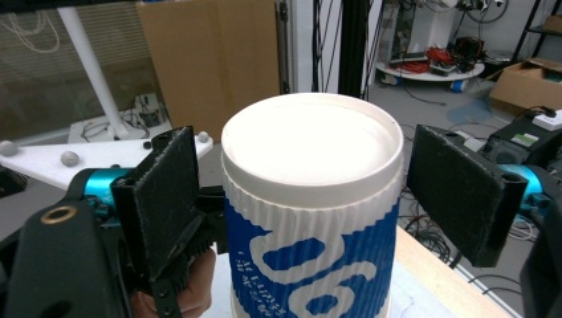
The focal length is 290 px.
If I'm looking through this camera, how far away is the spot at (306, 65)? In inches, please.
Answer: around 70 in
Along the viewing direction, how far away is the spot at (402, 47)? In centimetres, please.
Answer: around 269 cm
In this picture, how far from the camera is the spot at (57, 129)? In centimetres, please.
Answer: around 208 cm
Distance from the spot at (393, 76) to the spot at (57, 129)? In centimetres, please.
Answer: around 276 cm
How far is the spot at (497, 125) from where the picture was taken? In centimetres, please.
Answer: around 201 cm
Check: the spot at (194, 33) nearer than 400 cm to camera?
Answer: yep
